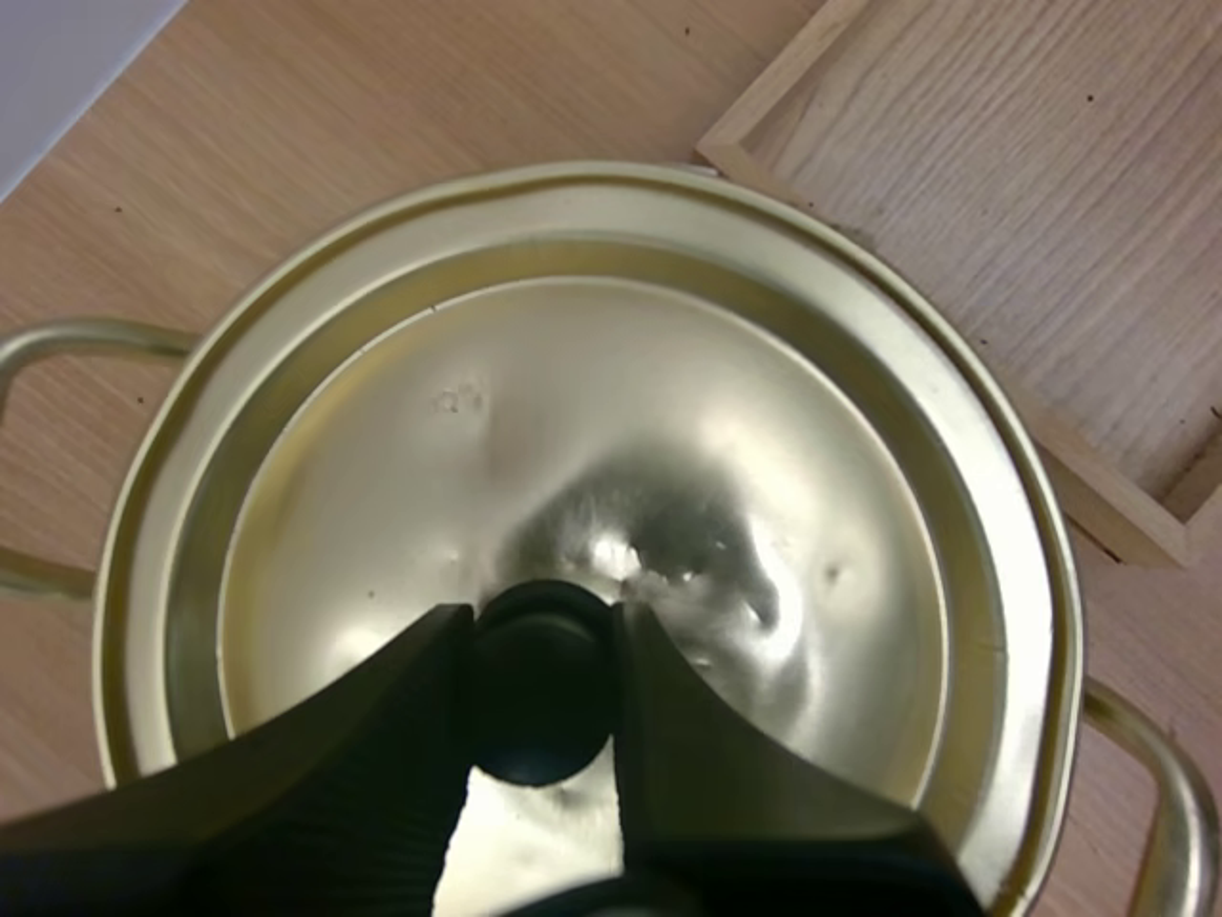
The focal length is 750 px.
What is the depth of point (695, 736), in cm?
7.8
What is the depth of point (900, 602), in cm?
13.1
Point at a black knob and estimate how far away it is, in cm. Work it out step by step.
Location: (547, 671)
Edge pixels: (538, 581), (538, 788)
Size in pixels = 788 - 581 = 207 px
True size ≈ 3.3 cm
Depth = focal length * true size / size in pixels = 750 * 3.3 / 207 = 12.0 cm
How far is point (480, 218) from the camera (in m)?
0.133
